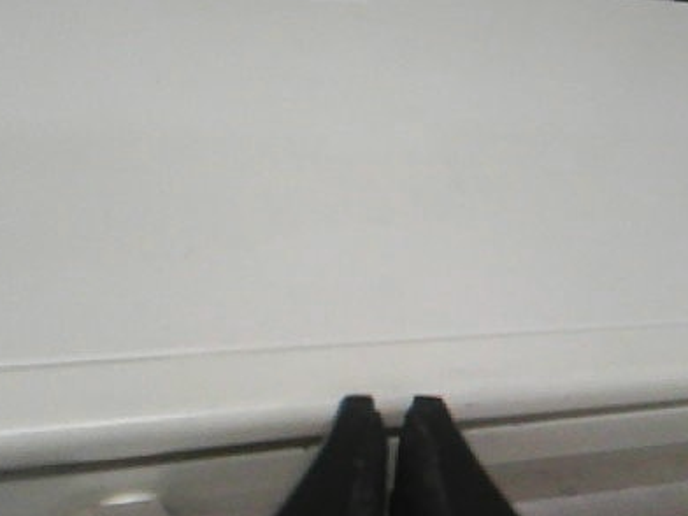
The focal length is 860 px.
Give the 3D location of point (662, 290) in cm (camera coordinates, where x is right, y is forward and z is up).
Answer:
(6.3, 16.8, -0.6)

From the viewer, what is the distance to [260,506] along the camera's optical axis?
124 mm

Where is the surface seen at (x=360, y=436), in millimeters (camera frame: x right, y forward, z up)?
(2, 99, -20)

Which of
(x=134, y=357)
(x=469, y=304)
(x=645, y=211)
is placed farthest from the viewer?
(x=645, y=211)

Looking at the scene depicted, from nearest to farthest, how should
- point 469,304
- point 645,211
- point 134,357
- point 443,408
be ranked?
point 443,408 → point 134,357 → point 469,304 → point 645,211

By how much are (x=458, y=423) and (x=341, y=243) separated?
4.5 cm

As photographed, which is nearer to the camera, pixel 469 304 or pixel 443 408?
pixel 443 408

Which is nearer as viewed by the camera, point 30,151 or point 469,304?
point 469,304

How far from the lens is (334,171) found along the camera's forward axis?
7.42 inches

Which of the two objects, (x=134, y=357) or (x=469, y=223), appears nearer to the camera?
(x=134, y=357)

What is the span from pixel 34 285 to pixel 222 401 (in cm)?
4.1

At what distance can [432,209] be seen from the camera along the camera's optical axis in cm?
18.2

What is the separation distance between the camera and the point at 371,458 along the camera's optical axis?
0.308ft

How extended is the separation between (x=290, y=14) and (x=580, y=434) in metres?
0.166

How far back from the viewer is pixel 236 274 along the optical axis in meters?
0.152

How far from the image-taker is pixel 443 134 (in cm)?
21.3

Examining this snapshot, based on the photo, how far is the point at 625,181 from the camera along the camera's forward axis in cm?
20.7

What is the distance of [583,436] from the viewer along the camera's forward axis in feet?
0.475

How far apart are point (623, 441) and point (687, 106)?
0.146m

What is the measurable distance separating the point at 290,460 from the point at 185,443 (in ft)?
0.052

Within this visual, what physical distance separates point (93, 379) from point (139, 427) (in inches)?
0.43

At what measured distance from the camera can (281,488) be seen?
13.1 cm

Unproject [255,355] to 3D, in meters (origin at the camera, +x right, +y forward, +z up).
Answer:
(-0.013, 0.133, -0.015)
